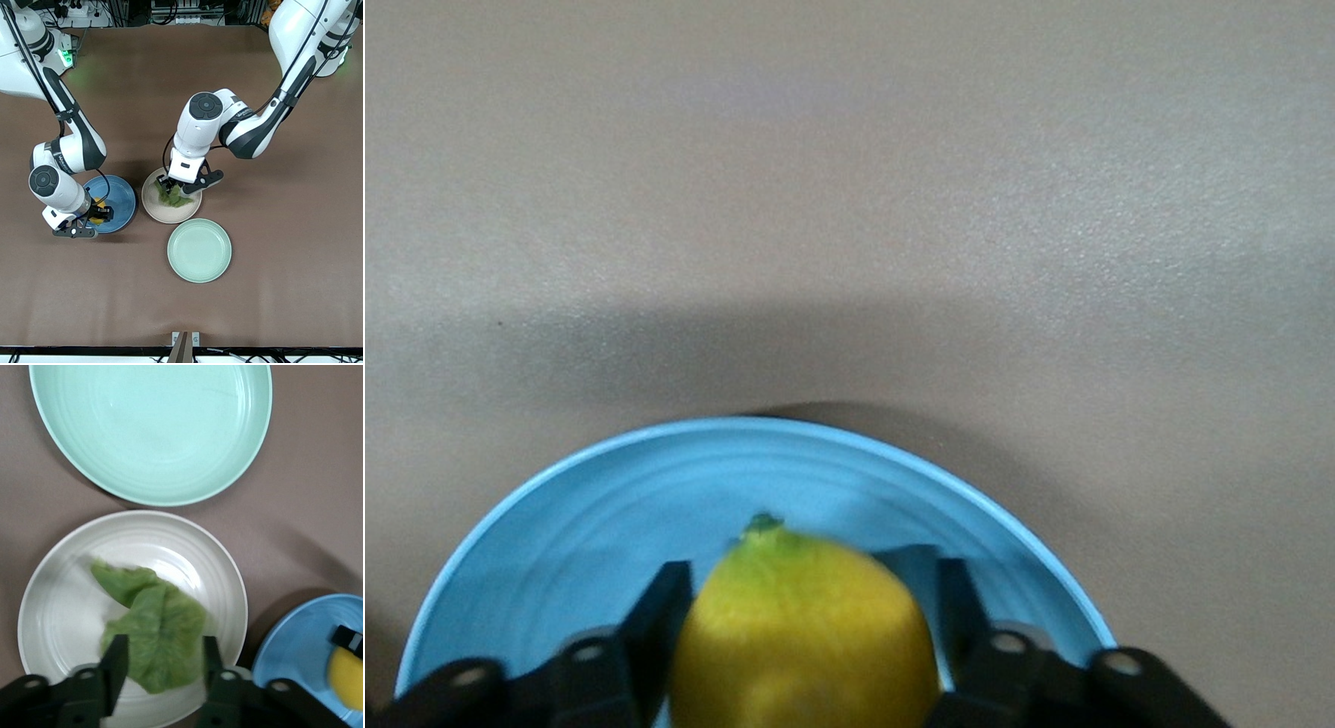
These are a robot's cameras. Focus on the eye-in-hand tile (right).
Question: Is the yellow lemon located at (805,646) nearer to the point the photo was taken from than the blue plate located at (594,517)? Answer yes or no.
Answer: Yes

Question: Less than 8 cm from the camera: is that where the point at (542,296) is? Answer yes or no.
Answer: No

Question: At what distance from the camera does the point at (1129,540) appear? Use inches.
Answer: Around 6.4 in

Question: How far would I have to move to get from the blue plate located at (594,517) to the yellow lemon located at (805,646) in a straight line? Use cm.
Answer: Around 8.3 cm

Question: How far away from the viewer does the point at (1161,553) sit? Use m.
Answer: Around 0.163 m

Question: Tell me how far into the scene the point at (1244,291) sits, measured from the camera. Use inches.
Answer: Around 6.0 in

